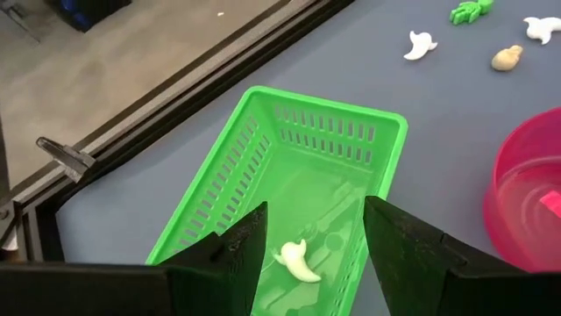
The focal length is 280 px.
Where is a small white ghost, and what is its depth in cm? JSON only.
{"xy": [296, 262], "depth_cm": 18.5}
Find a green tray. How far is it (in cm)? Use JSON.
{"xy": [262, 140], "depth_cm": 23.0}
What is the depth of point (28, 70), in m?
1.977
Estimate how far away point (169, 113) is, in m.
0.280
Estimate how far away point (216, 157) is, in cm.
19.3
